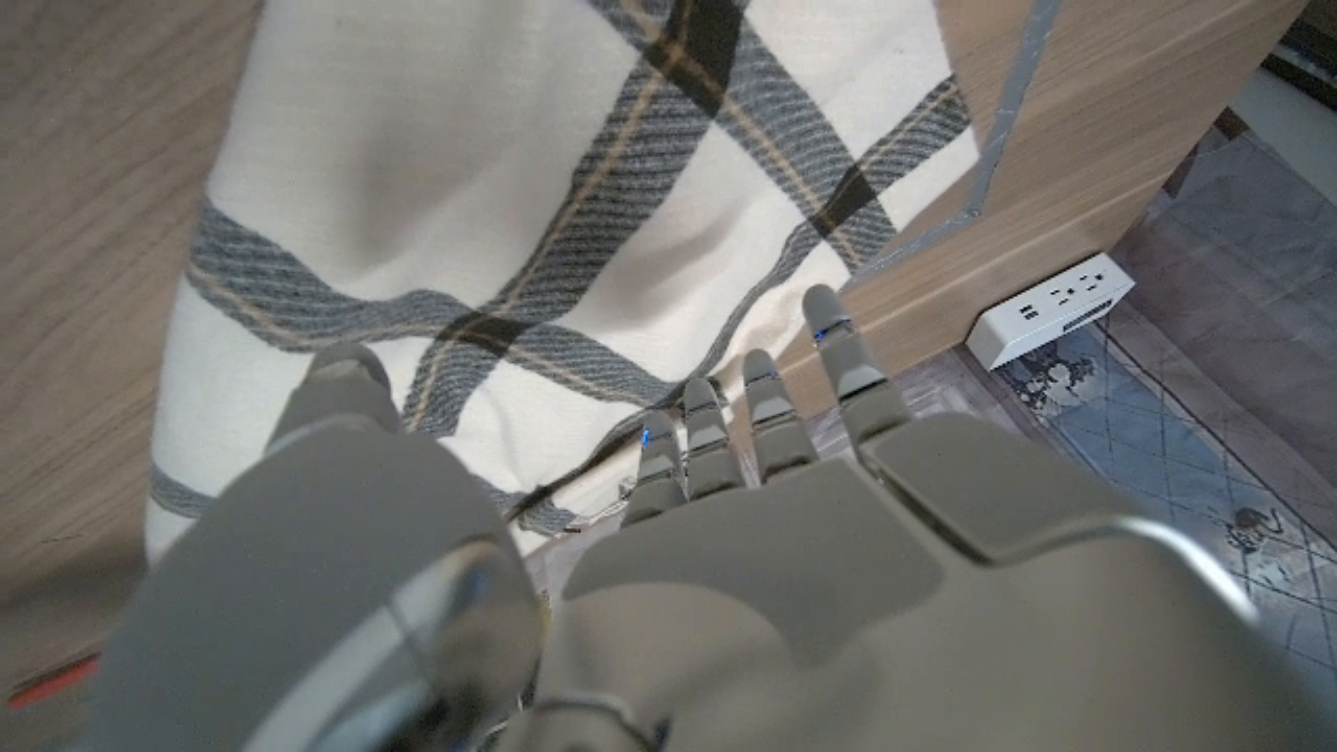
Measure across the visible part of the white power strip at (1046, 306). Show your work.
True span: about 5.6 cm
Edges: (1036, 285), (1060, 334)
Span in pixels = sqrt((1060 - 1036)^2 + (334 - 285)^2) = 55 px
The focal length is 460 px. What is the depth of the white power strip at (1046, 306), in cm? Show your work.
Distance from the camera = focal length * true span / span in pixels = 460 * 5.6 / 55 = 46.8 cm
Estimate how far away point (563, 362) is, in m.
0.280
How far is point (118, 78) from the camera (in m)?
0.139
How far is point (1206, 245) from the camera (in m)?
0.517
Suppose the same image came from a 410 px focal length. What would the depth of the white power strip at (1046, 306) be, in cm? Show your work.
Distance from the camera = focal length * true span / span in pixels = 410 * 5.6 / 55 = 41.7 cm
